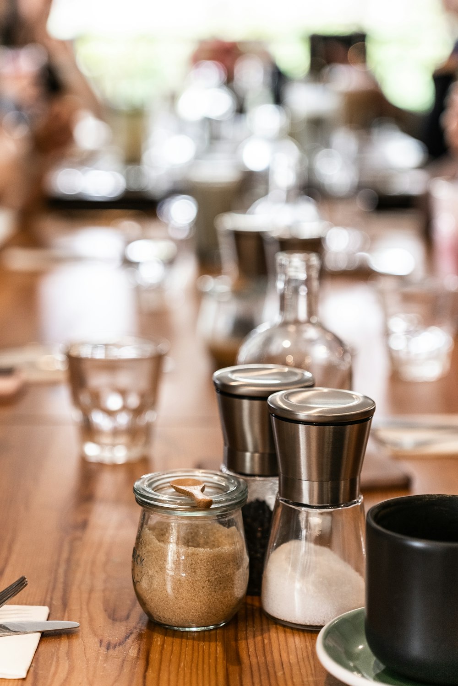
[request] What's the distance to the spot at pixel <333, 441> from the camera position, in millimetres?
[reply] approximately 818 millimetres
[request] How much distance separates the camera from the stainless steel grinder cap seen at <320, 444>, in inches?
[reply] approximately 32.3 inches
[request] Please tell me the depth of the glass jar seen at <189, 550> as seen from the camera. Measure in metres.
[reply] approximately 0.843 metres
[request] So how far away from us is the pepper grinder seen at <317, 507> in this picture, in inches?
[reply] approximately 33.2 inches
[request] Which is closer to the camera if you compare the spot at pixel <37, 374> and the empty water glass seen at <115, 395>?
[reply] the empty water glass seen at <115, 395>
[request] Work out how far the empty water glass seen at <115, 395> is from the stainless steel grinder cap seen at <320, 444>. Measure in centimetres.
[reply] approximately 40.3 centimetres
